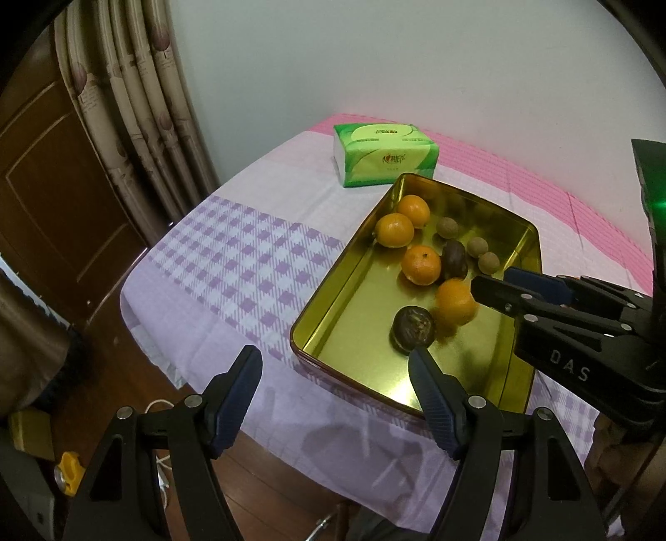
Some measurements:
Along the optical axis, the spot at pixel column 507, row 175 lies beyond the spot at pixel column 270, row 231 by 7.4 centimetres.
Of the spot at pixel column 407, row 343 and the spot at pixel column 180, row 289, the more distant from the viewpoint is the spot at pixel column 180, row 289.
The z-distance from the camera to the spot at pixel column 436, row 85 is 36.8 centimetres.
